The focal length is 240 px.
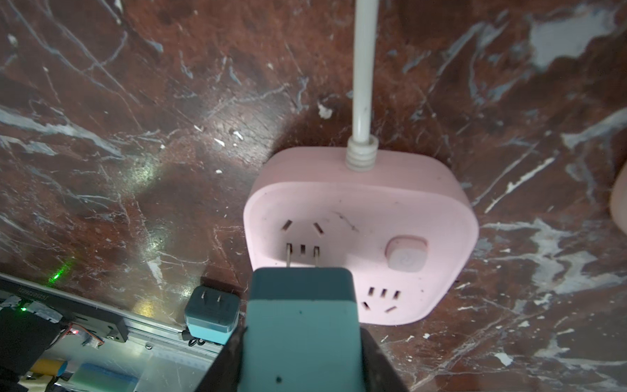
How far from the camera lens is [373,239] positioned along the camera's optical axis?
9.8cm

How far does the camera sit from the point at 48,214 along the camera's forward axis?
0.552 ft

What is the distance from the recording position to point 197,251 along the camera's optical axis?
17.5 cm

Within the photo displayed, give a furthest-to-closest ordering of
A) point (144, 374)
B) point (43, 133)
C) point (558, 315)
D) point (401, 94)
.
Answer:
point (144, 374), point (558, 315), point (43, 133), point (401, 94)

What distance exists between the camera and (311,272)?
91 mm

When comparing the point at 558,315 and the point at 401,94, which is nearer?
the point at 401,94

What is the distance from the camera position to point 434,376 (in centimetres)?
26.1

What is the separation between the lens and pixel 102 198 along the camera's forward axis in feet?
0.493

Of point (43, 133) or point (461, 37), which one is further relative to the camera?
point (43, 133)

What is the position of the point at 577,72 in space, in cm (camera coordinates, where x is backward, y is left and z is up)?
(-8.7, -8.8, 3.9)

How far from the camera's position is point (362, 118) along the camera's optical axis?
0.270 feet

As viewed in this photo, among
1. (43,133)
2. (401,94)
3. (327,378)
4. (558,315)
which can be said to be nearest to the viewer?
(327,378)

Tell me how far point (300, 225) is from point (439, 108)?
0.070 m

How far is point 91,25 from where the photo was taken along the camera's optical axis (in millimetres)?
90

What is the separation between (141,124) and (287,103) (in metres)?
0.076

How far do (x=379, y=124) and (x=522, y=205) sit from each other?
8.1cm

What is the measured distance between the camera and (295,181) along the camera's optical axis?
0.291 feet

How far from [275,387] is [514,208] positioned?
13.0cm

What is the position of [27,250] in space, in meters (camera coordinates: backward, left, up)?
(-0.206, 0.271, -0.048)

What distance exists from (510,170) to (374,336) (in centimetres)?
17.6

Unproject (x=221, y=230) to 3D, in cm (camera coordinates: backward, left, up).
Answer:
(-15.6, 6.3, -2.2)

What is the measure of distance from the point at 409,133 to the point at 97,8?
0.429 ft

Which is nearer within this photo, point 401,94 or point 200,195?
point 401,94
